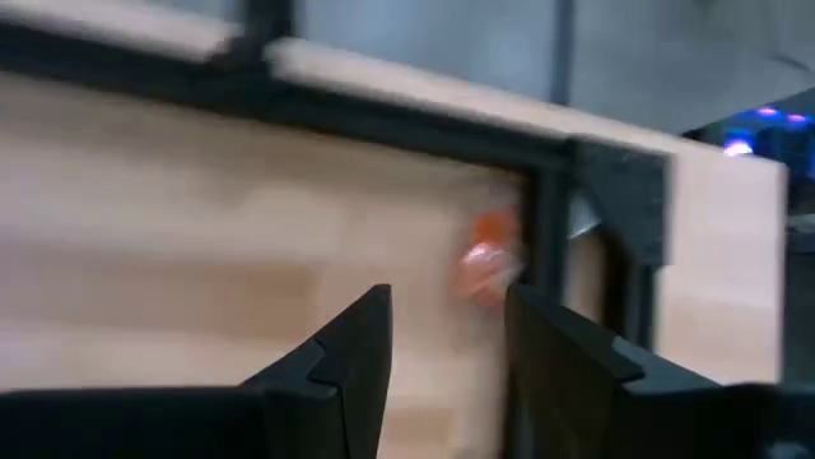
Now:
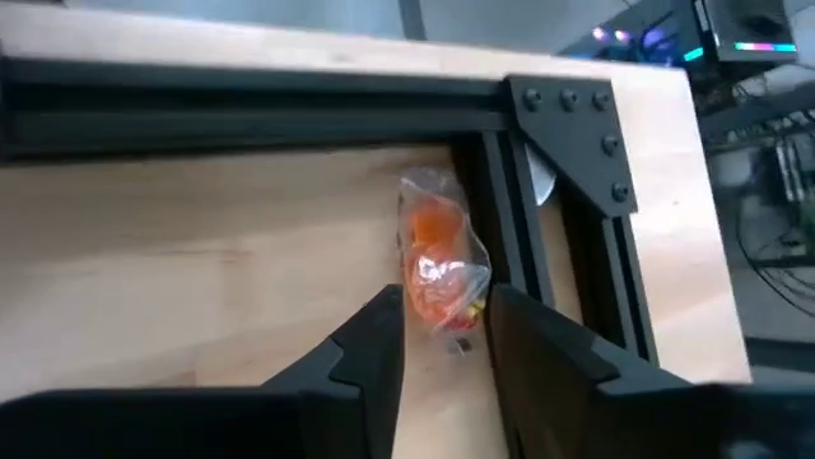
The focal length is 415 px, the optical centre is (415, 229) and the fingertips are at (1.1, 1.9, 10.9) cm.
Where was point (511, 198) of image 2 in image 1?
[553, 223]
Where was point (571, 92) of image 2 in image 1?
[627, 158]
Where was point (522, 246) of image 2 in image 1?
[552, 262]
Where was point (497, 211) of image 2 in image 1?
[538, 230]
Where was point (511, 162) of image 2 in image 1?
[563, 198]
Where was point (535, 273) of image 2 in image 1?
[557, 283]
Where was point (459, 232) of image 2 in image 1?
[509, 237]
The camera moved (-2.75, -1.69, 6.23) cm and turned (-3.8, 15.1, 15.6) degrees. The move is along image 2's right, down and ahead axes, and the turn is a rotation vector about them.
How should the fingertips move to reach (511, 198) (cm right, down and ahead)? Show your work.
Match in image 1: (553, 223)
Lens distortion: small
With the camera's turn undone = (553, 223) rotated by (3.8, -15.1, -15.6) degrees = (431, 176)
Shift in x = 431 − 511 = -80 px
Pixels from centre = 431 − 415 = 16 px
Depth = (focal length × move right − pixels from centre × move ahead) ÷ shift = (415 × (-2.75) − 16 × 6.23) ÷ (-80) = (-1141.25 − 99.68) ÷ (-80) = -1240.93 ÷ (-80) = 15.5 cm
Right of the camera = (x − centre x) × depth ÷ focal length = (511 − 415) × 15.5 ÷ 415 = 3.6 cm
Down from the camera = (y − centre y) × depth ÷ focal length = (198 − 229) × 15.5 ÷ 415 = -1.2 cm
From the fingertips = (right, down, depth) − fingertips = (3.6, -1.2, 15.5) − (1.1, 1.9, 10.9) = (2.5, -3.1, 4.6) cm
If I closed now, would that point be between the fingertips? no
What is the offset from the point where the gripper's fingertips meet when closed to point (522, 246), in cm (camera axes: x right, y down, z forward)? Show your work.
Match in image 1: (552, 262)
Lens distortion: small
With the camera's turn undone = (552, 262) rotated by (3.8, -15.1, -15.6) degrees = (439, 212)
Shift in x = 439 − 522 = -83 px
Pixels from centre = 439 − 415 = 24 px
Depth = (focal length × move right − pixels from centre × move ahead) ÷ shift = (415 × (-2.75) − 24 × 6.23) ÷ (-83) = (-1141.25 − 149.52) ÷ (-83) = -1290.77 ÷ (-83) = 15.6 cm
Right of the camera = (x − centre x) × depth ÷ focal length = (522 − 415) × 15.6 ÷ 415 = 4.0 cm
Down from the camera = (y − centre y) × depth ÷ focal length = (246 − 229) × 15.6 ÷ 415 = 0.6 cm
From the fingertips = (right, down, depth) − fingertips = (4.0, 0.6, 15.6) − (1.1, 1.9, 10.9) = (2.9, -1.3, 4.7) cm
If I closed now, would that point be between the fingertips? no
